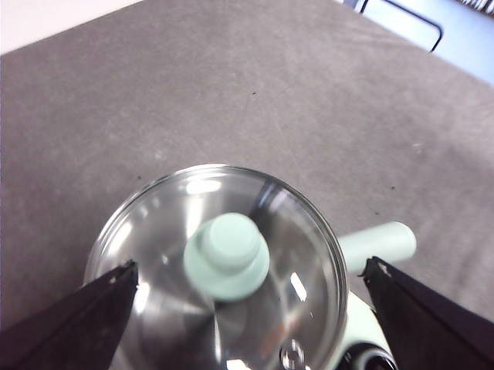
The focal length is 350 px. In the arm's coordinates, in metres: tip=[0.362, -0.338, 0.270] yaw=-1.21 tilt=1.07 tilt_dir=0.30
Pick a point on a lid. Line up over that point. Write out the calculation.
Lid: at (216, 270)
Where the gripper would land: (236, 350)
Gap right in the picture ≈ -0.014 m
Gap up in the picture ≈ 0.032 m
Picture right, in the arm's axes = (cos(yaw), sin(yaw)) = (cos(-1.21), sin(-1.21)) = (0.353, -0.936)
Picture up, in the arm's axes = (-sin(yaw), cos(yaw)) = (0.936, 0.353)
Move = gap right * picture right + gap up * picture up = -0.014 * (0.353, -0.936) + 0.032 * (0.936, 0.353) = (0.025, 0.024) m
Target = tip + move = (0.362, -0.338) + (0.025, 0.024) = (0.387, -0.314) m
Length of the move = sqrt(0.025^2 + 0.024^2) = 0.035 m
Lined up already (within 0.02 m)? 0.035 >= 0.02, so no
